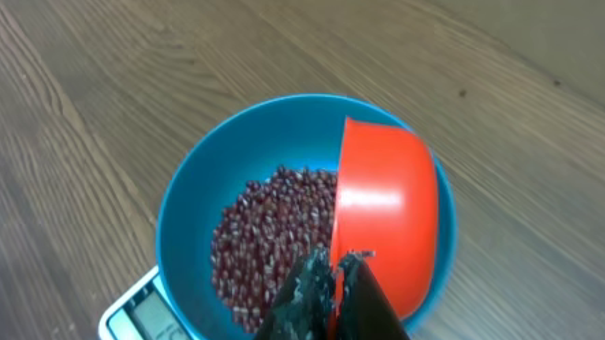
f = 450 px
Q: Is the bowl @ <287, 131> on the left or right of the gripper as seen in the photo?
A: left
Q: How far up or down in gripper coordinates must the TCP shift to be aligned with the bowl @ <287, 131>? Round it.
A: down: 3 inches
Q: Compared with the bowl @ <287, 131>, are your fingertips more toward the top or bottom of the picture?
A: bottom
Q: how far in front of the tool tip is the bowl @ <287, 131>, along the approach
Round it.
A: ~8 inches
